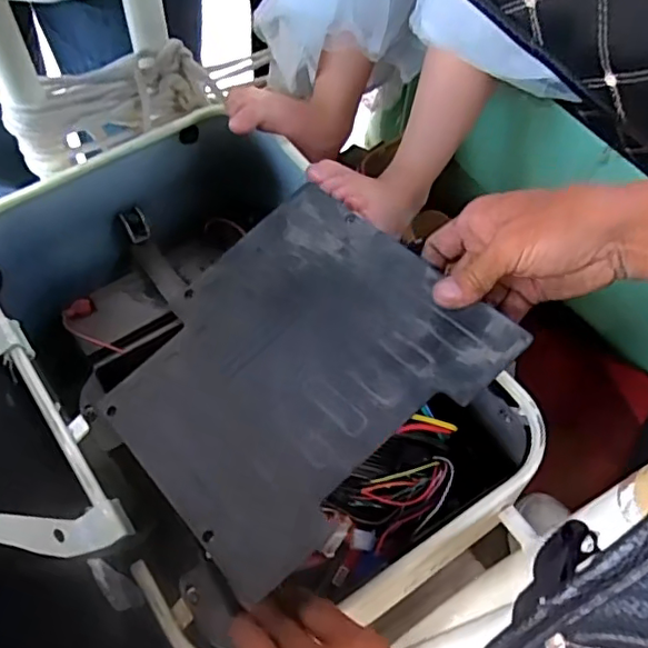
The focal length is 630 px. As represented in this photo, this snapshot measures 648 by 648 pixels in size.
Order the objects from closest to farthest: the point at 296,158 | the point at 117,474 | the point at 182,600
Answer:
1. the point at 182,600
2. the point at 117,474
3. the point at 296,158

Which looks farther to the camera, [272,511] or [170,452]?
[170,452]

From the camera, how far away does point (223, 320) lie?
471 millimetres

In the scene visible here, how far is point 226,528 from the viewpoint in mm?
386

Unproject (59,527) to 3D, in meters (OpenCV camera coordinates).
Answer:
(-0.174, 0.134, 0.396)

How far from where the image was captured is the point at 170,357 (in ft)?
1.530

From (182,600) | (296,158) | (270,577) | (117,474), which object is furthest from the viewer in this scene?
(296,158)

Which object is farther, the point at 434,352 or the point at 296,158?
the point at 296,158

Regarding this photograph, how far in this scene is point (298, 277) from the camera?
0.478m

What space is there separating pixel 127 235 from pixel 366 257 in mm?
325

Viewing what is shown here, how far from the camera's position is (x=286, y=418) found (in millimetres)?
421

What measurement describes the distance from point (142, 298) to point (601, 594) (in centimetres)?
58.9

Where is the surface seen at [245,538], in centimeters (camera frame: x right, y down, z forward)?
(-5.0, 13.4, 38.0)

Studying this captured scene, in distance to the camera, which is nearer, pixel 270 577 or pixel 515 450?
pixel 270 577

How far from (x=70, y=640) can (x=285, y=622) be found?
4.78 inches

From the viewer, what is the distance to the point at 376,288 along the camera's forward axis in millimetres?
462

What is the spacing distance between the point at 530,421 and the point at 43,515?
35.3cm

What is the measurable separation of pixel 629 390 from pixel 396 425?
1.693 ft

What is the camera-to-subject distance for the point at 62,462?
1.453ft

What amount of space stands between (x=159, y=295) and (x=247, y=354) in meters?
0.252

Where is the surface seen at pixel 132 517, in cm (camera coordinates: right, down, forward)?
(-13.5, 13.7, 42.9)

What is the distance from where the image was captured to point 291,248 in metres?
0.493

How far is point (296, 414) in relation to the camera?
0.421 metres
